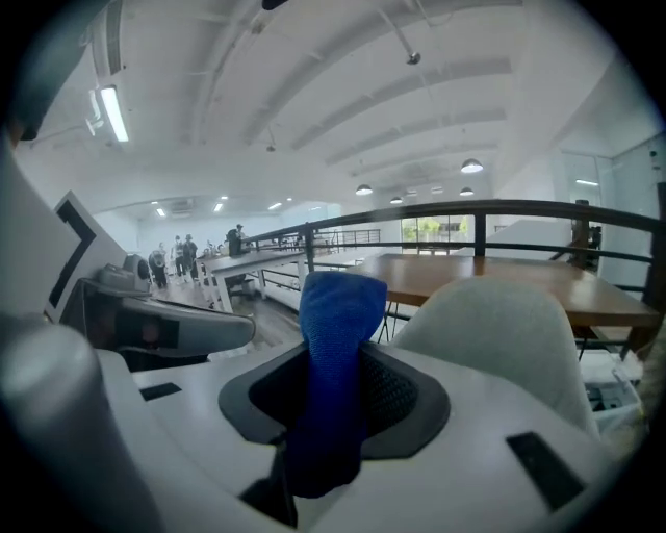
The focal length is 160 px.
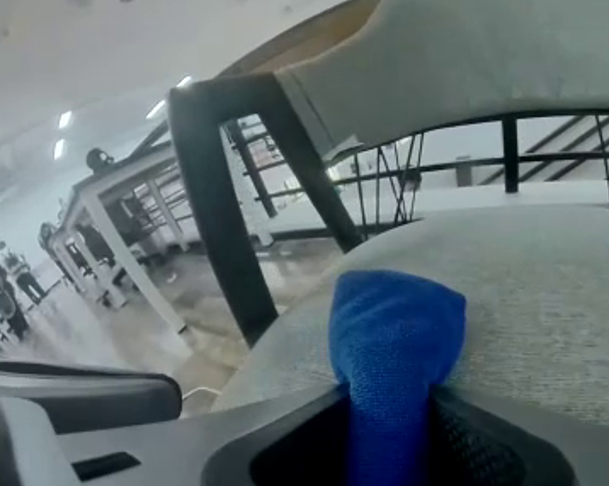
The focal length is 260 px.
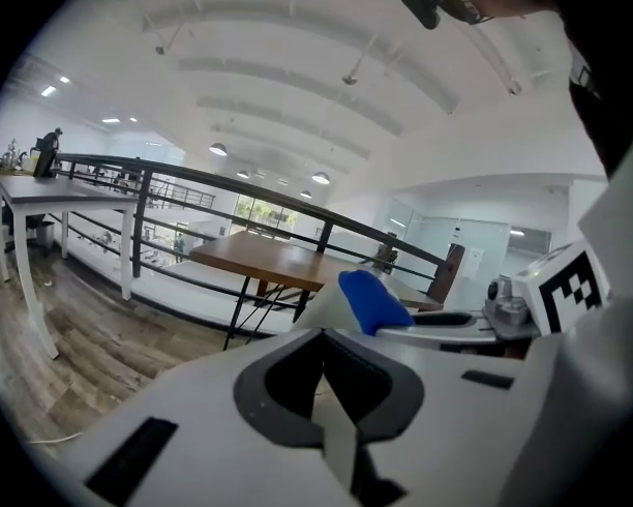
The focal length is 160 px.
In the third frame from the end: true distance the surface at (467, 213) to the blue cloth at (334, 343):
1.0 m
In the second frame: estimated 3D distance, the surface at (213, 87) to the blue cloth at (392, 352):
0.2 m
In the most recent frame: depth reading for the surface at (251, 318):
1.1 m
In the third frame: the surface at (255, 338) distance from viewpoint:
1.0 m
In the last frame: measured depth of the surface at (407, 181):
2.5 m
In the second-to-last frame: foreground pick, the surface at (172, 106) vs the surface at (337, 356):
the surface at (337, 356)
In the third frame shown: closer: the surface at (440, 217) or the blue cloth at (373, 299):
the blue cloth at (373, 299)
